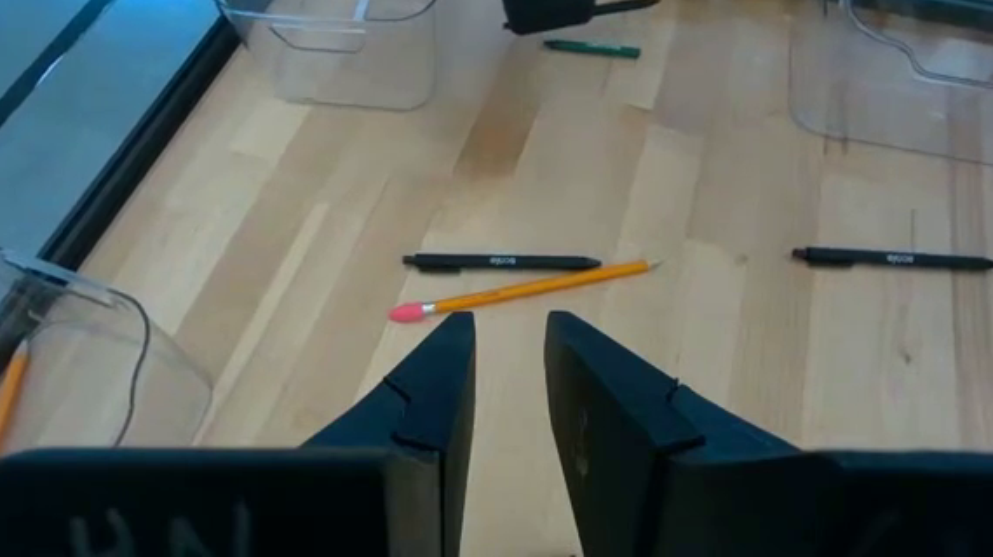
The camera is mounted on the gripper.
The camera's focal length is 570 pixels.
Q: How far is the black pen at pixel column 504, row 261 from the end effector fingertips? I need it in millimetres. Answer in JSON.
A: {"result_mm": 307}
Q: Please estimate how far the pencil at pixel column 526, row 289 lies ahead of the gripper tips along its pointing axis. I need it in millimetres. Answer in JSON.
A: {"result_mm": 276}
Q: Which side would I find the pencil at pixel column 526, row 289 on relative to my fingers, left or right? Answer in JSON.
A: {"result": "right"}
